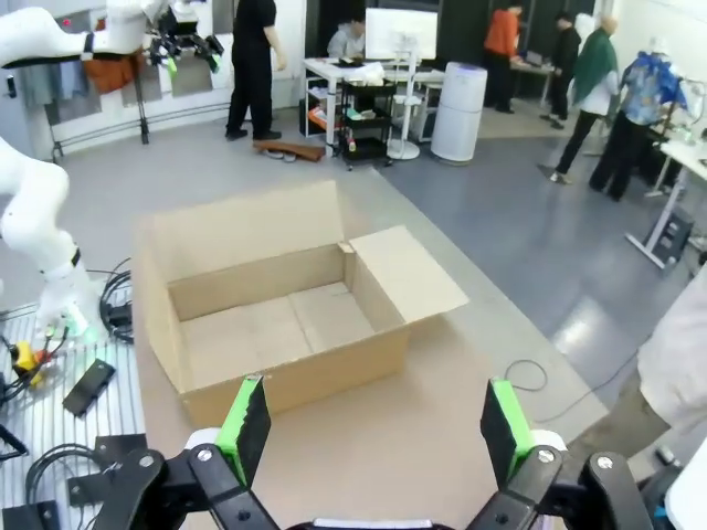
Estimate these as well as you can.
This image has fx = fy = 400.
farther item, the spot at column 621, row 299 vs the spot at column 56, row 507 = spot at column 621, row 299
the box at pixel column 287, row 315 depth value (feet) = 2.5
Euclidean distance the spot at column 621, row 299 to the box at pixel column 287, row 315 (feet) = 7.8
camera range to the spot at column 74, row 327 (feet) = 2.7
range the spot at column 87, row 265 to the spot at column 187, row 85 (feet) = 8.2
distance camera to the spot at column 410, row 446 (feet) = 1.9
